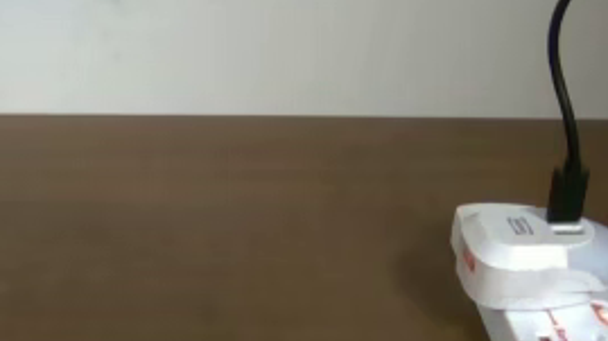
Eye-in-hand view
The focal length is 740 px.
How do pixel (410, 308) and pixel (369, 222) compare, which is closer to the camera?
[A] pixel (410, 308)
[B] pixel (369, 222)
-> A
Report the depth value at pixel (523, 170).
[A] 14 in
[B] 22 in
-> B
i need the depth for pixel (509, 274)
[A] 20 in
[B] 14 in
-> B
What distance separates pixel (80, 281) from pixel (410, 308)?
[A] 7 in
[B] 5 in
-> A
